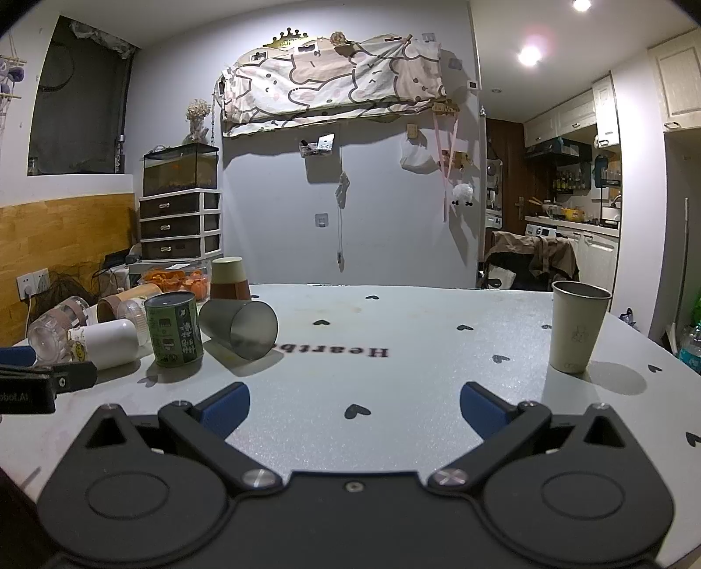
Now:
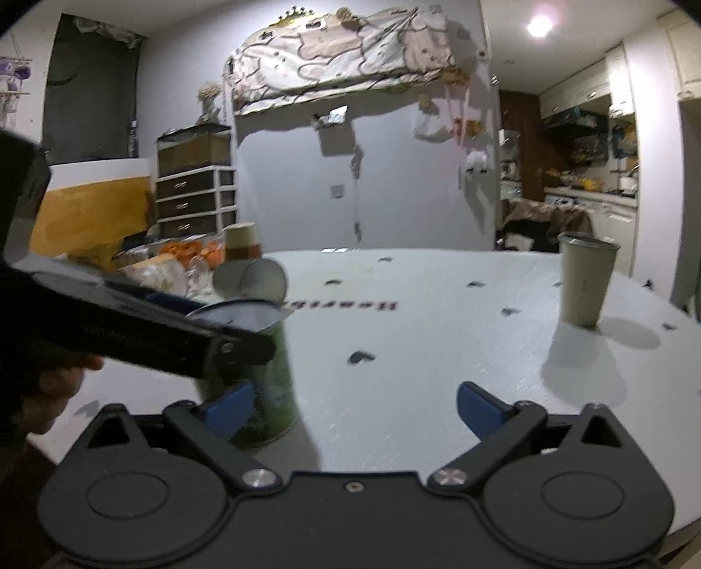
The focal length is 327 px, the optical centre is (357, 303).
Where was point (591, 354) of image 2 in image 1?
[581, 403]
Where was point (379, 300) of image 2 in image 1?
[370, 346]
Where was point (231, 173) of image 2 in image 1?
[216, 196]
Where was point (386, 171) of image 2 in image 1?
[371, 201]
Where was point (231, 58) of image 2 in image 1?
[222, 77]
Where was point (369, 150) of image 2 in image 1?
[355, 179]
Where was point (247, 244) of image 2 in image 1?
[235, 280]
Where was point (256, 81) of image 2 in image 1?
[246, 102]
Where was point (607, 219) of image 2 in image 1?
[588, 248]
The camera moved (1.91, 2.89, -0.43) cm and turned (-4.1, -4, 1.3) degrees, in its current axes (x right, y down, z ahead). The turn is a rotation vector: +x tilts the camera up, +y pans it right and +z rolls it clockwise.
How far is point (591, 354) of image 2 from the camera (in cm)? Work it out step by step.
In image 1: (581, 403)
Lens distortion: too large to triangulate
Depth by eye: about 27.1 cm
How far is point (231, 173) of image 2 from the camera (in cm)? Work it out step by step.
In image 1: (216, 196)
Lens distortion: too large to triangulate
Depth by eye: about 129.1 cm
